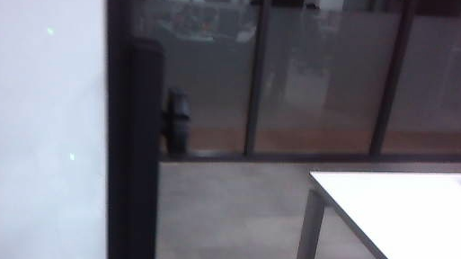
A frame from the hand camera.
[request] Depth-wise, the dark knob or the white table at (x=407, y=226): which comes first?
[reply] The dark knob
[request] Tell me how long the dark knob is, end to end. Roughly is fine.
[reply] 4 cm
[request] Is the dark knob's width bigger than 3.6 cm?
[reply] No
